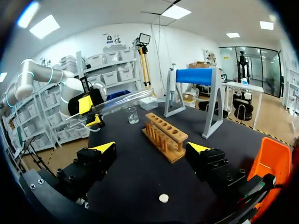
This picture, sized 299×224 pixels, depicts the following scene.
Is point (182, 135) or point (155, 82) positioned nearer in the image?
point (182, 135)

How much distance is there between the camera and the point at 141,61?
177.1cm

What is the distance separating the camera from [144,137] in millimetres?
438

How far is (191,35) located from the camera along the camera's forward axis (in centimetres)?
294.1

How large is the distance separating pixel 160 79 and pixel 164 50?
93.5 cm

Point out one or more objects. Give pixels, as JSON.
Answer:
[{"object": "small beaker", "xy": [131, 115]}]

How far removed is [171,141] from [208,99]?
3035 mm

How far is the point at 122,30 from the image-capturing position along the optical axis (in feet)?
6.298

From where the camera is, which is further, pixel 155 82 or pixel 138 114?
pixel 155 82

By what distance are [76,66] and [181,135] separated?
236.3cm

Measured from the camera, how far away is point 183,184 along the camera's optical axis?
0.198 metres

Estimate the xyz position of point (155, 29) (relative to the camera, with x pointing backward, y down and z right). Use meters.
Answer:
(-2.288, -2.443, 0.116)

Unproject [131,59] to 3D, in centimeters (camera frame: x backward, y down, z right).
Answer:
(-179.5, -101.4, -40.7)

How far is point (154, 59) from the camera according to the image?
2.565 metres

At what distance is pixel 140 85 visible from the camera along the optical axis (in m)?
2.457

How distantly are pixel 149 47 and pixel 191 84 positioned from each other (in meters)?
1.915

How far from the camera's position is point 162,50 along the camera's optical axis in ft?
8.533

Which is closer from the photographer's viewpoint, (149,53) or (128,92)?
(128,92)
